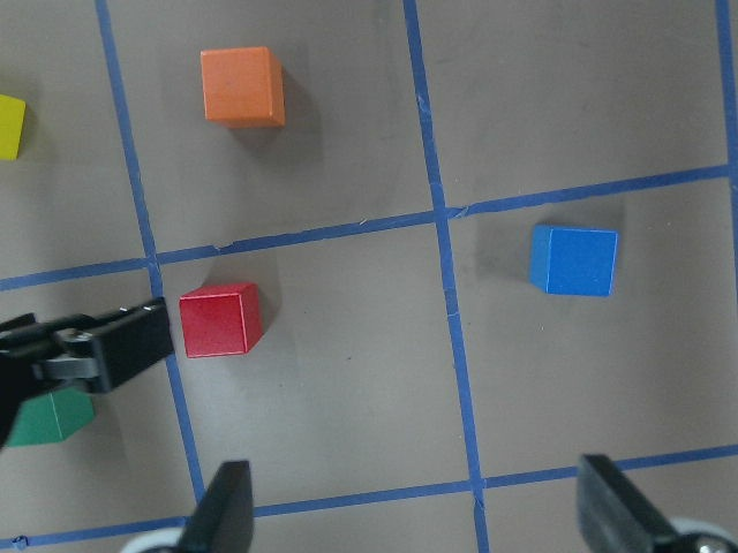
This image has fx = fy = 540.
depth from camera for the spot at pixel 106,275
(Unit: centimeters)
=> 45.6
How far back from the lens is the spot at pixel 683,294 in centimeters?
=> 44.2
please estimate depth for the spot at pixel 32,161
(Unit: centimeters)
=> 44.3
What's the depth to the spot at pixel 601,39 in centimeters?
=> 41.5
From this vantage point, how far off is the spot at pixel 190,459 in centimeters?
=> 47.8
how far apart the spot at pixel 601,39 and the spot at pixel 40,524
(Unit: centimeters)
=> 64.2
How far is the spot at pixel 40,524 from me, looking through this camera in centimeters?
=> 49.3
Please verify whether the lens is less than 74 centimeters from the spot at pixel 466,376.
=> Yes.
